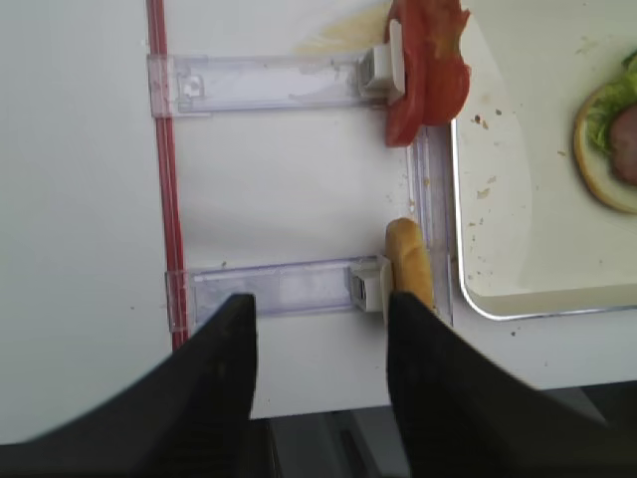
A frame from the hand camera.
### Reading the photo left to right like a line of English text, do you come to the lettuce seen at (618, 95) after or before the photo's centre?
after

### For a person standing where the camera is and facing the same way, which hand, left or right, is farther from the meat patty?
left

### From the camera's view, does the meat patty add to the count of things on the gripper's right side?
yes

